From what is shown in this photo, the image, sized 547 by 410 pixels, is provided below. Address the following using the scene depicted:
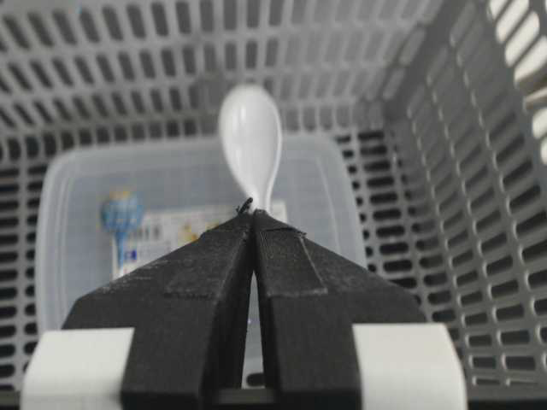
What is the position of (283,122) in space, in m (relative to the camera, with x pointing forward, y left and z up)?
(0.479, -0.017, 0.069)

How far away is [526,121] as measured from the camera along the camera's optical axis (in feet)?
1.069

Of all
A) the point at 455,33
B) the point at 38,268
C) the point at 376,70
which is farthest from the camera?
the point at 376,70

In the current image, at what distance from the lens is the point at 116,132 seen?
47.2 cm

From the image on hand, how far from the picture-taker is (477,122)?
37.5 centimetres

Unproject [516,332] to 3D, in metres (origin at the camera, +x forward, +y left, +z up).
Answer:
(0.348, -0.163, -0.085)

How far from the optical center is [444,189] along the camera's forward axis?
1.393 feet

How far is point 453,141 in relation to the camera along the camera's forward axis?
1.334 feet

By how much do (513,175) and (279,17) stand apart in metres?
0.190

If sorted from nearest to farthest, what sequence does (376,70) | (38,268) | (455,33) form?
(38,268)
(455,33)
(376,70)

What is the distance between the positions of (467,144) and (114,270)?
0.260 m

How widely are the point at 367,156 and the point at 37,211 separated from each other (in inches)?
11.11

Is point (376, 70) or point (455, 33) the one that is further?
point (376, 70)

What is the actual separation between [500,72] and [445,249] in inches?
5.73

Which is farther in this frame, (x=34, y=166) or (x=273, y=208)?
(x=34, y=166)

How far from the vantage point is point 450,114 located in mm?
406

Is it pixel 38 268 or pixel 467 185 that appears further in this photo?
pixel 467 185

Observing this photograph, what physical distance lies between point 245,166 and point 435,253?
181 millimetres

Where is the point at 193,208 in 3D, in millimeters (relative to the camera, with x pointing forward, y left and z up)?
(366, 47, -5)

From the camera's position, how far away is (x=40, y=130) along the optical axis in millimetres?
455

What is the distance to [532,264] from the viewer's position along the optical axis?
328 millimetres

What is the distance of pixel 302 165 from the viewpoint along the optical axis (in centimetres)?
38.4

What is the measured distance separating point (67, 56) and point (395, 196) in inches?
11.08
